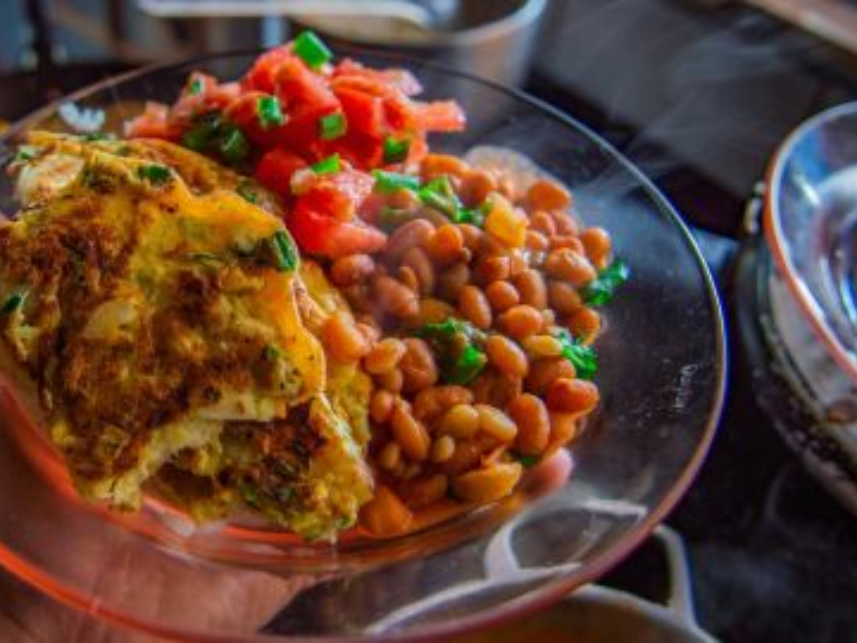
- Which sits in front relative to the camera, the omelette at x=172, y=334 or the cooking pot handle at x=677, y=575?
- The omelette, I think.
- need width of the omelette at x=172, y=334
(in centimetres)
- I'd estimate 8.7 centimetres.
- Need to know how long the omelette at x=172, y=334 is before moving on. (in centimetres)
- It measures roughly 13.7 centimetres.
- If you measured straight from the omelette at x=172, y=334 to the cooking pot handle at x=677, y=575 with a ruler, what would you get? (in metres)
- Best guess: 0.186 metres.
